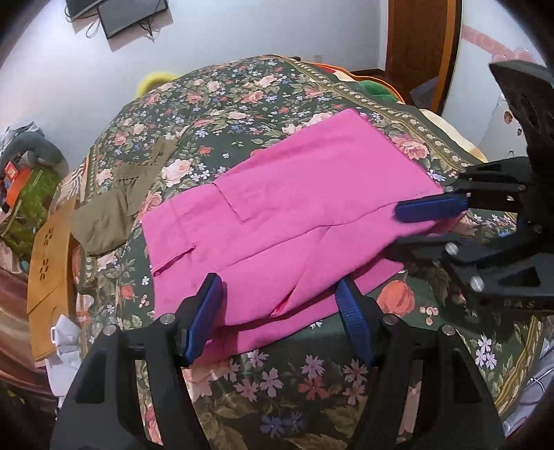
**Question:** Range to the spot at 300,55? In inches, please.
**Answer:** 52.4 in.

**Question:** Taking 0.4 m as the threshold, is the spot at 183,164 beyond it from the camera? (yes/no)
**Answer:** No.

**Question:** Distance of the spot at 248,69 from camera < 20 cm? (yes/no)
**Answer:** No.

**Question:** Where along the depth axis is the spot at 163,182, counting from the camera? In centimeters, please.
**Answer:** 29.1 cm.

